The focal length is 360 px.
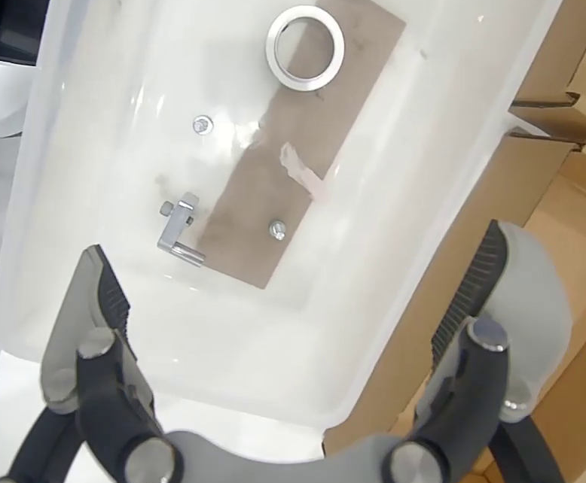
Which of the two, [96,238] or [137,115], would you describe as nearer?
[137,115]

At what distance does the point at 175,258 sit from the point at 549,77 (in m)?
0.274

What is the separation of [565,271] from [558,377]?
12.9 centimetres

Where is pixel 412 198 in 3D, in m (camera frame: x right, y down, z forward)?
(0.095, -0.034, 0.281)

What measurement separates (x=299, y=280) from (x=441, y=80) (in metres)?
0.179

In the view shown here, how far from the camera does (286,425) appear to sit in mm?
349

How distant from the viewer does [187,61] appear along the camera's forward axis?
221 mm

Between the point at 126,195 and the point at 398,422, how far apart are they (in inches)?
9.97

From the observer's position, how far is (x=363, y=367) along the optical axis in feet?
0.695

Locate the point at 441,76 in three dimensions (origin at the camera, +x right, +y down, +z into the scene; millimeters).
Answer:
(106, -116, 249)

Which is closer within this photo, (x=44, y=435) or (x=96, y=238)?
(x=44, y=435)

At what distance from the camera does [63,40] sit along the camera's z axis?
0.131 meters

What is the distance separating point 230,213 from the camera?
10.31 inches

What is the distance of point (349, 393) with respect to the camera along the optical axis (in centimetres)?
21.6

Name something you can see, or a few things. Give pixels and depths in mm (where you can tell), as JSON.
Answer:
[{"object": "cardboard strip", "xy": [367, 44], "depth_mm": 235}, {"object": "small metal bracket", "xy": [179, 229], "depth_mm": 233}, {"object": "bolt", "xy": [278, 229], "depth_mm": 271}, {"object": "metal ring", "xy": [306, 47]}]

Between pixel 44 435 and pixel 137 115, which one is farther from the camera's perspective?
pixel 137 115

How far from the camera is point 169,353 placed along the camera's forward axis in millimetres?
298

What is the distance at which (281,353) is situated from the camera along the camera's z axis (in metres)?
0.315
